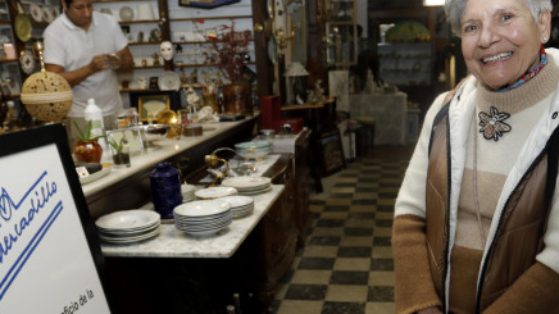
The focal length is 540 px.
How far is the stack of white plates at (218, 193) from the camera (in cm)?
276.8
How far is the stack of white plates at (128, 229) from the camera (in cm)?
228.6
